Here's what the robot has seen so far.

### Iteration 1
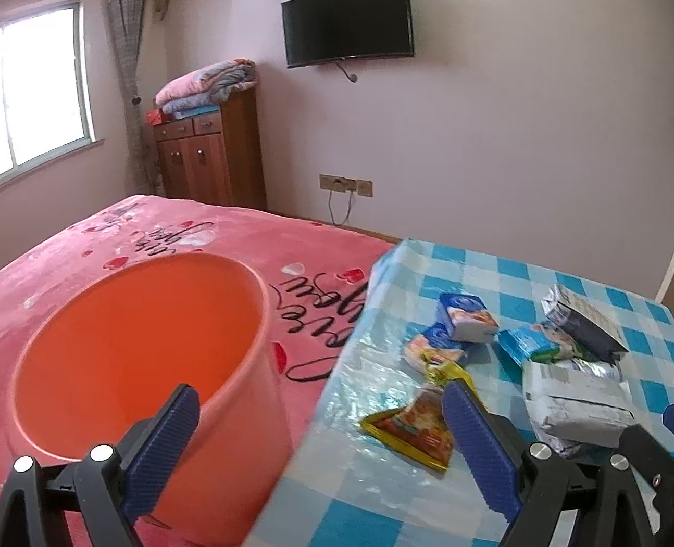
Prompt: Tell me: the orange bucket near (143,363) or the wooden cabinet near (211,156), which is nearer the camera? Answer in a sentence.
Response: The orange bucket near (143,363) and the wooden cabinet near (211,156) differ in depth, and the closer of them is the orange bucket.

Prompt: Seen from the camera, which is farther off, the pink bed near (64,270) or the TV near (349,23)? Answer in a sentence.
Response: From the camera's viewpoint, the farther of the pink bed near (64,270) and the TV near (349,23) is the TV.


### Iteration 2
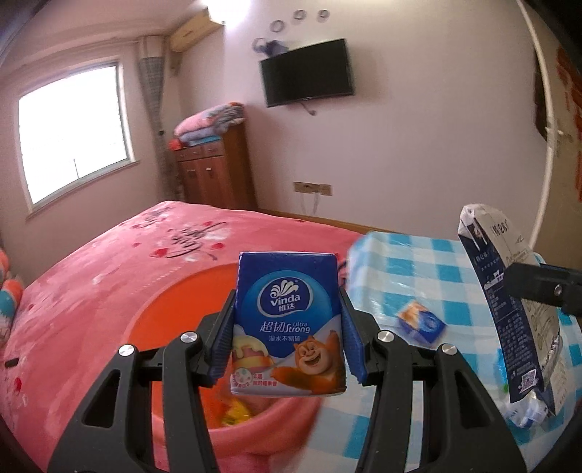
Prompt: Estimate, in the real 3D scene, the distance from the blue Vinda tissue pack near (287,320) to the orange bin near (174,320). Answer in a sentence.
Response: The direct distance between the blue Vinda tissue pack near (287,320) and the orange bin near (174,320) works out to 0.22 m.

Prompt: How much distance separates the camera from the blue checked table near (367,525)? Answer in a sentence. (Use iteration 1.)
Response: The distance from the camera to the blue checked table near (367,525) is 0.17 m.

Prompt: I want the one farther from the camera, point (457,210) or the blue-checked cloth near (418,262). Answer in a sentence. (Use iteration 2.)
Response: As for point (457,210) and the blue-checked cloth near (418,262), the farther away is point (457,210).

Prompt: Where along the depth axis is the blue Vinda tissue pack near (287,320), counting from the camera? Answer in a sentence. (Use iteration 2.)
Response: The blue Vinda tissue pack near (287,320) sits 0.10 m from the camera.

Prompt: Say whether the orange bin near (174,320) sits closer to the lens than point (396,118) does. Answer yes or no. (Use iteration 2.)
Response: Yes.

